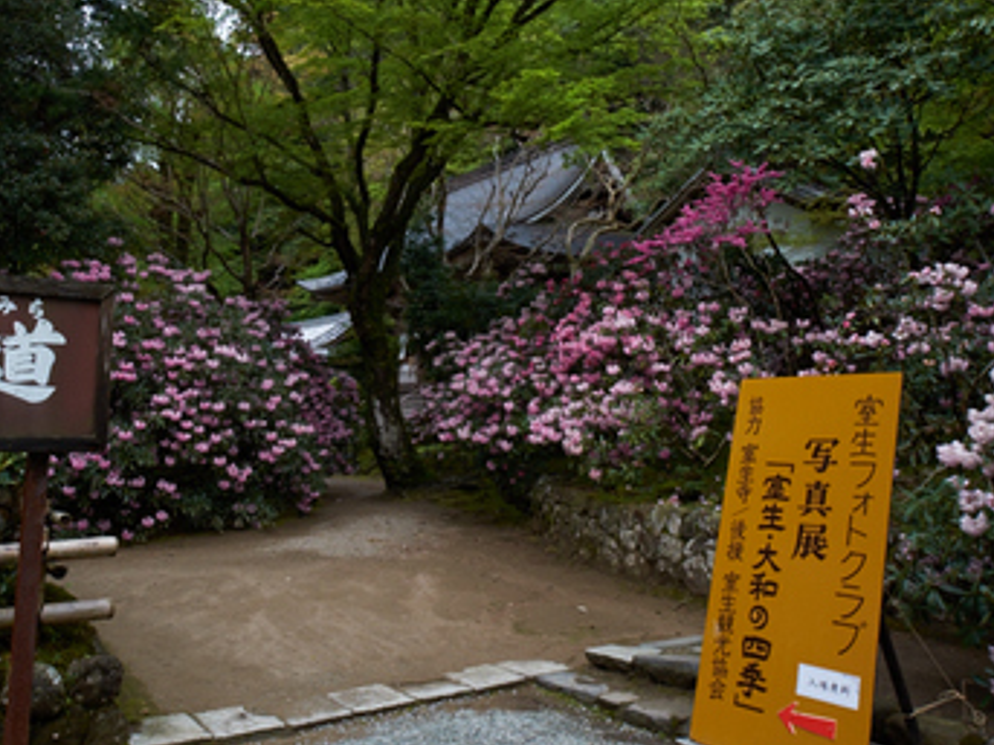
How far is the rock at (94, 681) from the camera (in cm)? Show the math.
Edges: (65, 676), (123, 676)
Real span ≈ 24.2 cm
Span in the image = 123 - 65 = 58 px
Focal length ≈ 870 px
Distance = focal length × real span / span in the image = 870 × 24.2 / 58 = 363.0 cm
